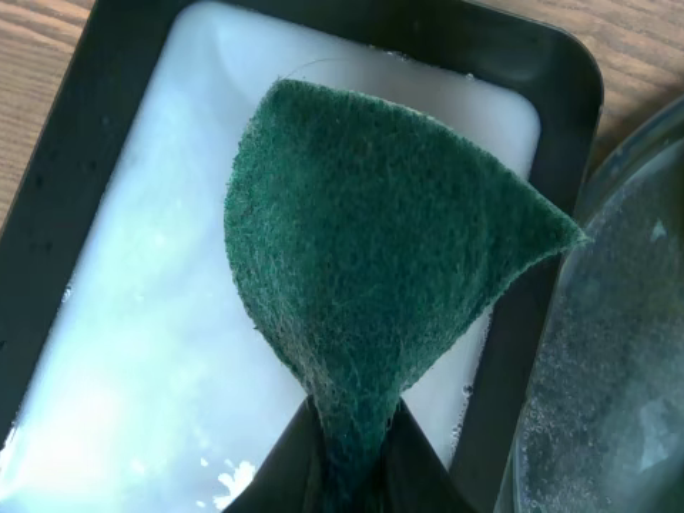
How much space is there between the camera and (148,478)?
18.5 cm

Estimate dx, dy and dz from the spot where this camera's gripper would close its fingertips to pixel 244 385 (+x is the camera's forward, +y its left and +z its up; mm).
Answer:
(95, 41, -19)

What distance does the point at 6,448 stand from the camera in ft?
0.60

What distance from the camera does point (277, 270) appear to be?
0.268 feet

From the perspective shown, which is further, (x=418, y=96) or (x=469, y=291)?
(x=418, y=96)

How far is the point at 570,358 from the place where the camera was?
0.633 ft

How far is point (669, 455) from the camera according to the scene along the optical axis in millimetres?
188

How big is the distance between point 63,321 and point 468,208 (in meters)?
0.18

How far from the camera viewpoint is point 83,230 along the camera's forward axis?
191mm

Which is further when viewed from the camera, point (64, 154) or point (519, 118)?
point (519, 118)

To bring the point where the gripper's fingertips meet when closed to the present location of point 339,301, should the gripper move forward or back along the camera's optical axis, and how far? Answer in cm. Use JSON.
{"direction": "back", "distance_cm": 1.8}

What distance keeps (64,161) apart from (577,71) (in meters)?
0.20

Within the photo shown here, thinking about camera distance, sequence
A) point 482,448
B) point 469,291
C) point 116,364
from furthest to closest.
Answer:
point 116,364 → point 482,448 → point 469,291

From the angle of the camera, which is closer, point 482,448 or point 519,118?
point 482,448

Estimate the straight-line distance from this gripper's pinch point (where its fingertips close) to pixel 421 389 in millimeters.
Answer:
101

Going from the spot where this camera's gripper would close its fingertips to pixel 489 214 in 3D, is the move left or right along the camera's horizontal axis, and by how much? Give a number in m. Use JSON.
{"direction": "right", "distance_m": 0.024}

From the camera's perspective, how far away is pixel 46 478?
18.4 cm

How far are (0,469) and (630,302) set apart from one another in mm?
267

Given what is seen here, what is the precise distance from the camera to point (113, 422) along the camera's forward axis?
0.19m

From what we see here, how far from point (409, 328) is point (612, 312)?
6.28 inches

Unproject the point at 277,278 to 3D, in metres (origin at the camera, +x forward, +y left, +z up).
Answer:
(0.082, 0.011, -0.004)

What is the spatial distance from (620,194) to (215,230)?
7.01 inches

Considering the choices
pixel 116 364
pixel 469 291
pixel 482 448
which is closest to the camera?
pixel 469 291

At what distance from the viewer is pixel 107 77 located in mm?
181

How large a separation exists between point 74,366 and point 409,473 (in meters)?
0.17

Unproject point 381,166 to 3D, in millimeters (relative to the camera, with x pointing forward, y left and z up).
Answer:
(77, -7, 15)

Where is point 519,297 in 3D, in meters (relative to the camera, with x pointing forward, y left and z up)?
(0.179, -0.070, -0.016)
